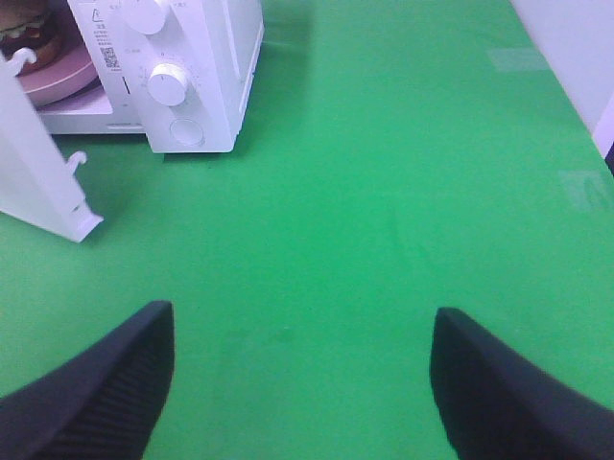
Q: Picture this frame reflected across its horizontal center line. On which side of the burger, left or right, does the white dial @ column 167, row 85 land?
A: right
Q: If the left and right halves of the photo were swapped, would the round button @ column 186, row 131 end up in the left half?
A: no
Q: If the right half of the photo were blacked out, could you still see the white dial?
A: yes
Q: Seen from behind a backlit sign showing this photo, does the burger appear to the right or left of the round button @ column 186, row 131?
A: right
